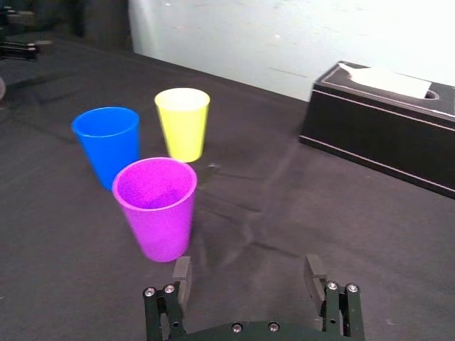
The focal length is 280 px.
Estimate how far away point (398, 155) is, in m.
0.357
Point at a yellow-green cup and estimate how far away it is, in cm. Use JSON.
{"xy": [183, 121], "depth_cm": 32.6}
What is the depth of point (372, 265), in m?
0.269
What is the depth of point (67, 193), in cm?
31.9
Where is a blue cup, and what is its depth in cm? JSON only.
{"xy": [108, 141], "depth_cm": 27.1}
